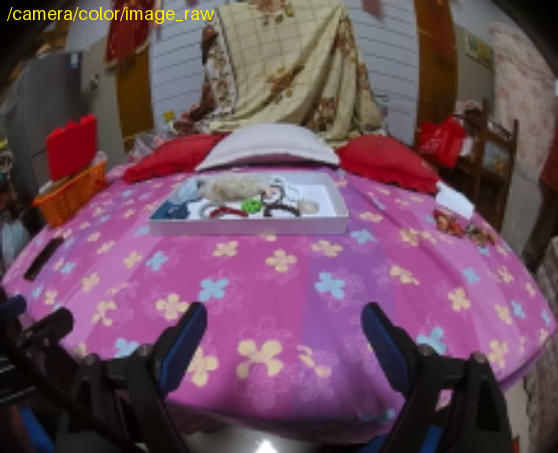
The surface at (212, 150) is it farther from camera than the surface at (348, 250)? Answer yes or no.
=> yes
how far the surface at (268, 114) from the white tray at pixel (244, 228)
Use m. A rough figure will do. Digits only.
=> 0.91
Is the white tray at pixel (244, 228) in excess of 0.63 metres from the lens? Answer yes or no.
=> no
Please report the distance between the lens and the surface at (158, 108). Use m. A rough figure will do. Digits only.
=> 1.06
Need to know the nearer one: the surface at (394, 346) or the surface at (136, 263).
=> surface at (394, 346)
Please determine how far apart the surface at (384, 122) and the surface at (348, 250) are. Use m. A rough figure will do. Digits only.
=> 1.22
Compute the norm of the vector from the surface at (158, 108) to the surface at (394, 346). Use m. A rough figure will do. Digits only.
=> 1.66
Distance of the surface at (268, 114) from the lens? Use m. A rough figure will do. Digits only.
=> 0.95
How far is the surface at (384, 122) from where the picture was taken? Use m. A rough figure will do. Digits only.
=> 1.06
